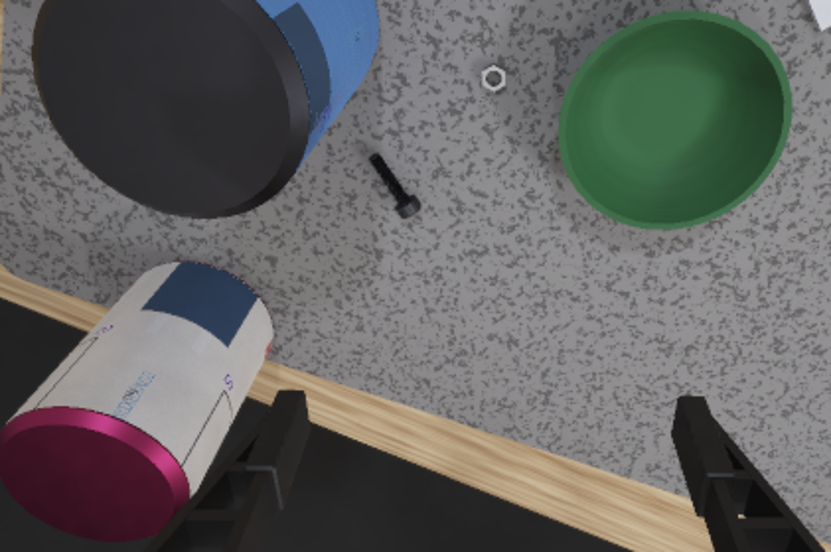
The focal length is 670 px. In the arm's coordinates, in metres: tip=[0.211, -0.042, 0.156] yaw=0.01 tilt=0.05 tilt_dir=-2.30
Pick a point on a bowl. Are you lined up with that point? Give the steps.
Bowl: pixel (676, 121)
Where the gripper would land: (506, 150)
Gap right in the picture ≈ 0.072 m
Gap up in the picture ≈ 0.017 m
Picture right, in the arm's axes = (cos(yaw), sin(yaw)) = (cos(0.01), sin(0.01)) = (1.000, 0.010)
Picture up, in the arm's axes = (-sin(yaw), cos(yaw)) = (-0.010, 1.000)
Move = gap right × picture right + gap up × picture up = 0.072 × (1.000, 0.010) + 0.017 × (-0.010, 1.000) = (0.072, 0.018) m
New position = tip + move = (0.211, -0.042) + (0.072, 0.018) = (0.283, -0.024) m
Distance to move = √(0.072² + 0.018²) = 0.074 m
Lined up (within 0.02 m)? 0.074 ≥ 0.02, so no
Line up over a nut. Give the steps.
Nut: pixel (494, 85)
Where the gripper would land: (506, 150)
Gap right in the picture ≈ -0.006 m
Gap up in the picture ≈ 0.031 m
Picture right, in the arm's axes = (cos(yaw), sin(yaw)) = (cos(0.01), sin(0.01)) = (1.000, 0.010)
Picture up, in the arm's axes = (-sin(yaw), cos(yaw)) = (-0.010, 1.000)
Move = gap right × picture right + gap up × picture up = -0.006 × (1.000, 0.010) + 0.031 × (-0.010, 1.000) = (-0.006, 0.031) m
New position = tip + move = (0.211, -0.042) + (-0.006, 0.031) = (0.205, -0.011) m
Distance to move = √((-0.006)² + 0.031²) = 0.032 m
Already lined up (within 0.02 m)? 0.032 ≥ 0.02, so no
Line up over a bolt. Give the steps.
Bolt: pixel (399, 194)
Where the gripper would land: (506, 150)
Gap right in the picture ≈ -0.047 m
Gap up in the picture ≈ -0.020 m
Picture right, in the arm's axes = (cos(yaw), sin(yaw)) = (cos(0.01), sin(0.01)) = (1.000, 0.010)
Picture up, in the arm's axes = (-sin(yaw), cos(yaw)) = (-0.010, 1.000)
Move = gap right × picture right + gap up × picture up = -0.047 × (1.000, 0.010) + (-0.020) × (-0.010, 1.000) = (-0.047, -0.020) m
New position = tip + move = (0.211, -0.042) + (-0.047, -0.020) = (0.164, -0.062) m
Distance to move = √((-0.047)² + (-0.020)²) = 0.051 m
Already lined up (within 0.02 m)? 0.051 ≥ 0.02, so no
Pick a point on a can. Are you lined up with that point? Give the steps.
Can: pixel (204, 62)
Where the gripper would land: (506, 150)
Gap right in the picture ≈ -0.076 m
Gap up in the picture ≈ 0.067 m
Picture right, in the arm's axes = (cos(yaw), sin(yaw)) = (cos(0.01), sin(0.01)) = (1.000, 0.010)
Picture up, in the arm's axes = (-sin(yaw), cos(yaw)) = (-0.010, 1.000)
Move = gap right × picture right + gap up × picture up = -0.076 × (1.000, 0.010) + 0.067 × (-0.010, 1.000) = (-0.077, 0.066) m
New position = tip + move = (0.211, -0.042) + (-0.077, 0.066) = (0.134, 0.024) m
Distance to move = √((-0.077)² + 0.066²) = 0.101 m
Lined up (within 0.02 m)? 0.101 ≥ 0.02, so no
